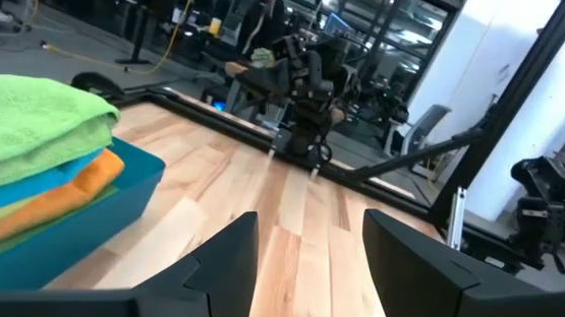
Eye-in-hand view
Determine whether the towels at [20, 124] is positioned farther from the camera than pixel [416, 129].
No.

